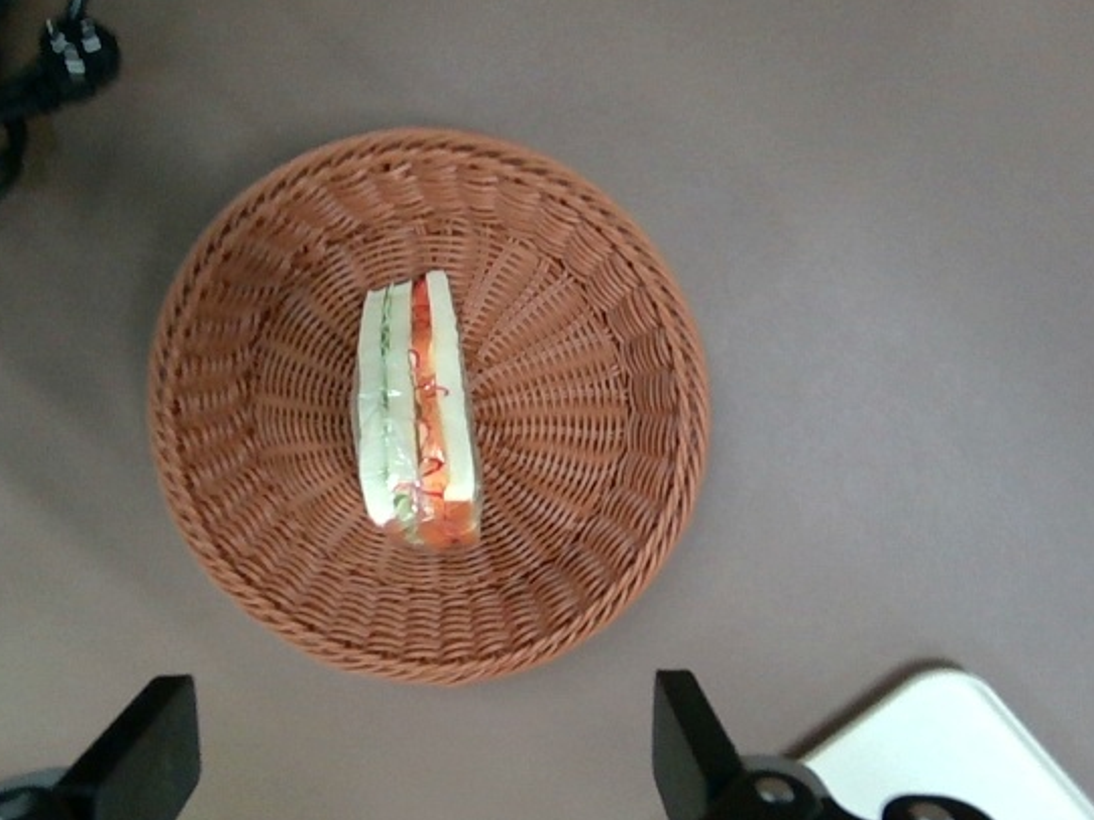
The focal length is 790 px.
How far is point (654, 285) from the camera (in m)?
0.385
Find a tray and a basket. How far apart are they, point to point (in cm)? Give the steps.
Tray: pixel (977, 764), depth ~ 48.3 cm
Basket: pixel (261, 332), depth ~ 43.7 cm
Offset across the image ~ 50.3 cm
Depth offset = 48.3 - 43.7 = 4.6 cm
Distance = sqrt(offset across the image**2 + depth offset**2) = sqrt(50.3**2 + 4.6**2) = 50.5 cm
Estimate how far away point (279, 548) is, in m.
0.450
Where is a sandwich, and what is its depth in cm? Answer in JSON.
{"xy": [418, 435], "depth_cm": 35.1}
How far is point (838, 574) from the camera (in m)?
0.467
